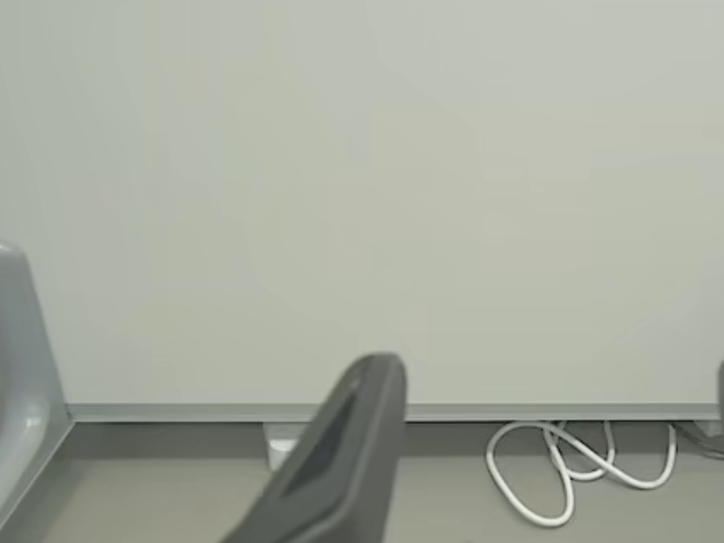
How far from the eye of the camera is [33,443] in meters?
0.81

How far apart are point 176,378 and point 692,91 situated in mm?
524

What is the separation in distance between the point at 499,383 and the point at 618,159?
24.6 centimetres

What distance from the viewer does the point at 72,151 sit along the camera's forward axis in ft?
2.41

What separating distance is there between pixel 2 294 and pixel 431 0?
1.427ft

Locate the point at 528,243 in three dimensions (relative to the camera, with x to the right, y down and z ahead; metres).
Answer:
(0.143, -0.026, 0.720)

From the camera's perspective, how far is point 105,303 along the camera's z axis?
0.80m

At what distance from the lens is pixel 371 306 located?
2.516ft

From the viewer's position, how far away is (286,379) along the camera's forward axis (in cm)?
81.2

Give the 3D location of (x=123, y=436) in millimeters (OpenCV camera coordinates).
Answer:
(-233, 169, 926)

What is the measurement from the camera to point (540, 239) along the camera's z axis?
717 millimetres

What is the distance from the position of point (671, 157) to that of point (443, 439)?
1.276 feet

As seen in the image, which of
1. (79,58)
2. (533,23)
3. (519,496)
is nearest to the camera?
(533,23)

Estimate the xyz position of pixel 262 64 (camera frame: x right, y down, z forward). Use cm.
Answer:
(-7.0, -15.7, 68.1)

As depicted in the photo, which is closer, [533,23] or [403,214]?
[533,23]

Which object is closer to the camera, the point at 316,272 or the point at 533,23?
the point at 533,23

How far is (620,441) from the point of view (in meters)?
0.85

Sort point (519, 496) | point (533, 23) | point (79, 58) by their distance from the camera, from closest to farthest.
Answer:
1. point (533, 23)
2. point (79, 58)
3. point (519, 496)

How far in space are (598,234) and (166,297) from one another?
377mm

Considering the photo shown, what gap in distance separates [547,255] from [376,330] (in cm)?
17.0

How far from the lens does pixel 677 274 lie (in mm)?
716

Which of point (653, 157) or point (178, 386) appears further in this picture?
point (178, 386)

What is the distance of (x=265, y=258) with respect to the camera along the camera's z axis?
757mm
